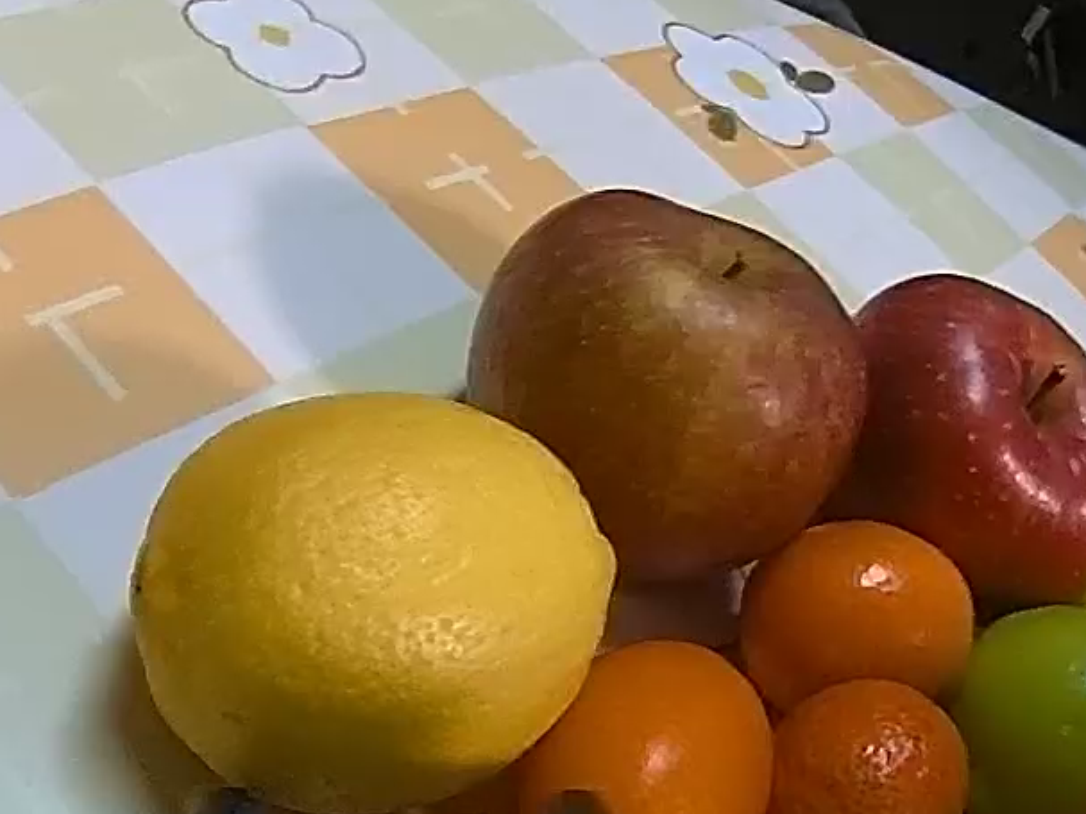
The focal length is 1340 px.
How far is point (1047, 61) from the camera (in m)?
1.095
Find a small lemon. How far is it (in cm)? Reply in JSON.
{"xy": [367, 585], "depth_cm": 15.5}
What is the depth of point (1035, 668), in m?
0.214
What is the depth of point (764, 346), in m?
0.201
